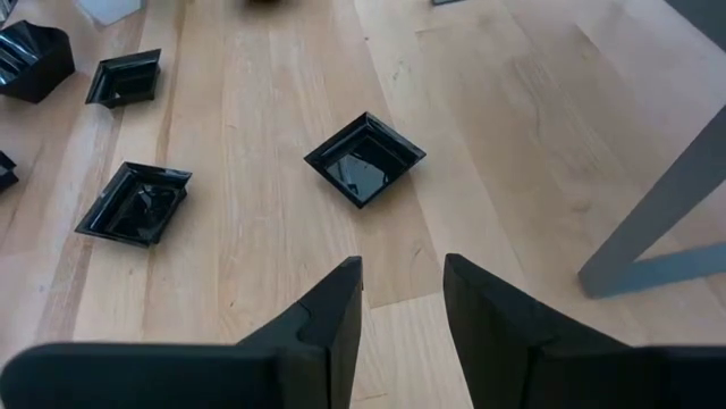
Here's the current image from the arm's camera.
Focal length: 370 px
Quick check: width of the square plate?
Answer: ~0.062 m
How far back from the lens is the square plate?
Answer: ~0.272 m
